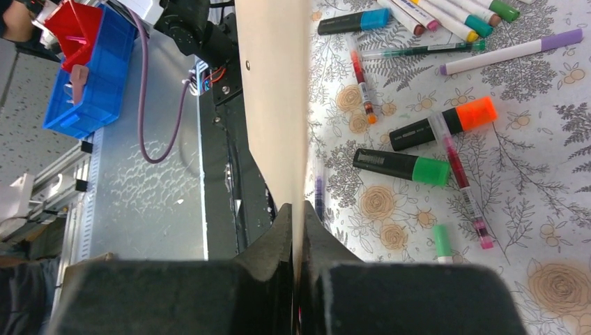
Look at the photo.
Measuring each object's horizontal distance from the right edge of the image, which is farther, the purple-capped marker at [550, 42] or the white marker at [405, 19]?
[A] the purple-capped marker [B] the white marker
B
Looking through the wrist camera, on which side of the gripper would you not find the white marker at [405, 19]: right or left?
[A] right [B] left
B
A stop to keep the purple-capped marker at [550, 42] from being shoved away by the gripper should go on which side of the purple-capped marker at [550, 42], right or left, in the camera's view?
[A] left [B] right
B
